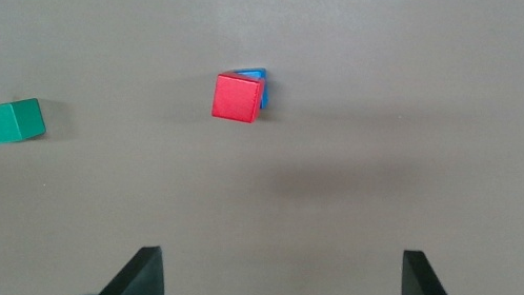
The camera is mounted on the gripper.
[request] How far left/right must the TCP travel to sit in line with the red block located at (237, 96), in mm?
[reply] left by 71 mm
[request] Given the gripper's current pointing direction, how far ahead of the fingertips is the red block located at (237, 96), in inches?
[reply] 11.9 in
